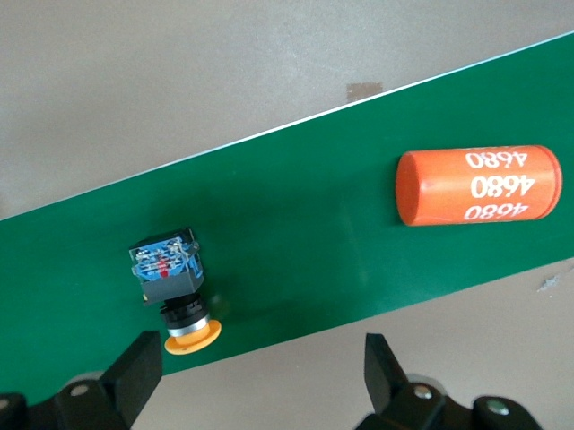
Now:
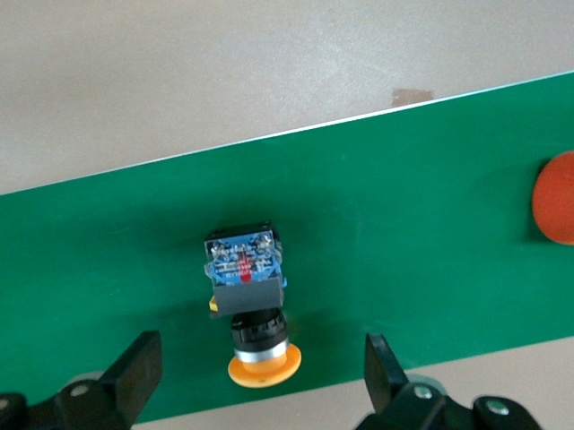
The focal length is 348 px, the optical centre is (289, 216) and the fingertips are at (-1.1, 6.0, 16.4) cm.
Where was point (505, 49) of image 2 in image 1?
[441, 39]
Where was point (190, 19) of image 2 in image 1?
[168, 45]
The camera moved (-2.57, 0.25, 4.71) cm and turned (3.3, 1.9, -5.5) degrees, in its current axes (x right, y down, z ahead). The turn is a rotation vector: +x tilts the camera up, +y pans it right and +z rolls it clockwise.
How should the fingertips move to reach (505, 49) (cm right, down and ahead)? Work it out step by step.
Match in image 1: (441, 39)
Lens distortion: small
Corrected for the turn = (441, 39) rotated by (-3.3, -1.9, 5.5) degrees = (438, 80)
Shift in x = 438 − 505 = -67 px
Pixels from centre = 438 − 289 = 149 px
Depth = (focal length × move right − pixels from centre × move ahead) / shift = (348 × (-2.57) − 149 × 4.71) / (-67) = (-894.36 − 701.79) / (-67) = -1596.15 / (-67) = 23.8 cm
Right of the camera ≈ 14.9 cm
Down from the camera ≈ -11.6 cm
From the fingertips = (right, down, depth) − fingertips = (14.9, -11.6, 23.8) − (-1.1, 6.0, 16.4) = (16.0, -17.6, 7.4) cm
Is that point where the fingertips would close? no
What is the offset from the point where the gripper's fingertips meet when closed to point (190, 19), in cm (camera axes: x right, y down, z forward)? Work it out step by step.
Match in image 1: (168, 45)
Lens distortion: small
Corrected for the turn = (168, 45) rotated by (-3.3, -1.9, 5.5) degrees = (174, 56)
Shift in y = 56 − 19 = 37 px
Pixels from centre = 56 − 216 = -160 px
Depth = (focal length × move down − pixels from centre × move ahead) / shift = (348 × 0.25 − (-160) × 4.71) / 37 = (87 − (-753.6)) / 37 = 840.6 / 37 = 22.7 cm
Right of the camera ≈ -6.5 cm
Down from the camera ≈ -13.0 cm
From the fingertips = (right, down, depth) − fingertips = (-6.5, -13.0, 22.7) − (-1.1, 6.0, 16.4) = (-5.4, -19.0, 6.3) cm
Is that point where the fingertips would close? no
